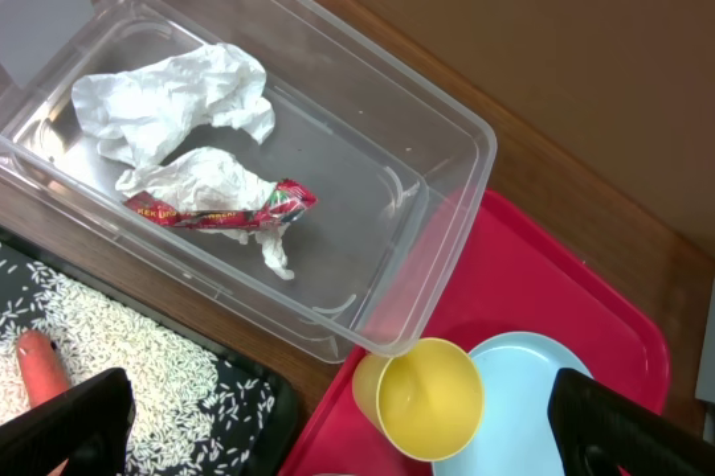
In a per-half count of items, which half's total, left or right, does the red tray at (522, 288) add to?
a) right
b) left
a
Scanning the photo from top to bottom, which of the red wrapper at (293, 198) or the yellow cup at (419, 392) would you reach first?
a) the yellow cup
b) the red wrapper
b
Someone sharing the camera's viewpoint is told to glance toward the red tray at (522, 288). With 12 o'clock straight ahead, should they glance nearer 3 o'clock or 9 o'clock?
a) 9 o'clock
b) 3 o'clock
b
If you removed whichever of the red wrapper at (293, 198) or the yellow cup at (419, 392) is further right in the image, which would remain?
a) the yellow cup
b) the red wrapper
b
To move the view from the yellow cup at (419, 392) over to the red wrapper at (293, 198), should the camera pan left or right?
a) left
b) right
a
